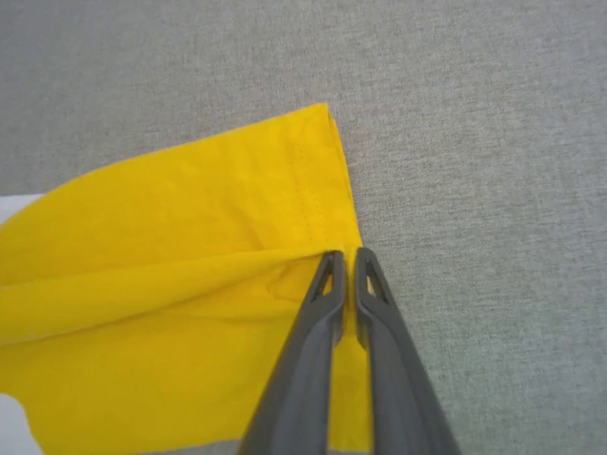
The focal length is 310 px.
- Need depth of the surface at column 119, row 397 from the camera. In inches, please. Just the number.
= 5.1
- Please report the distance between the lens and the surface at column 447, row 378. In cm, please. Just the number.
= 10.6
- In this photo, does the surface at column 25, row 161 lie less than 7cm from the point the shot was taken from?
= no
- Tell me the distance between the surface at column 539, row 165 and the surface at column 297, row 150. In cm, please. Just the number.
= 9.4
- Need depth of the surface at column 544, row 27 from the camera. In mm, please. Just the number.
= 123
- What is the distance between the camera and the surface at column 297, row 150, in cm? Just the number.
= 12.4
